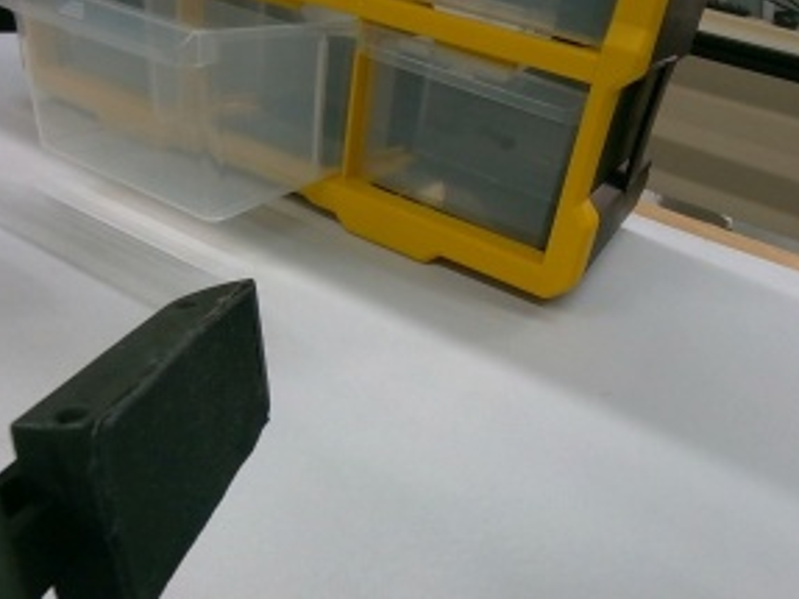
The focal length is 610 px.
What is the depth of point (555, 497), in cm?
19.2
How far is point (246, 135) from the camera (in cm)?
25.5
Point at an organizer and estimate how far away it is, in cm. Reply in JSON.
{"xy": [413, 76], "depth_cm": 29.1}
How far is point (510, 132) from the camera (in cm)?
28.0
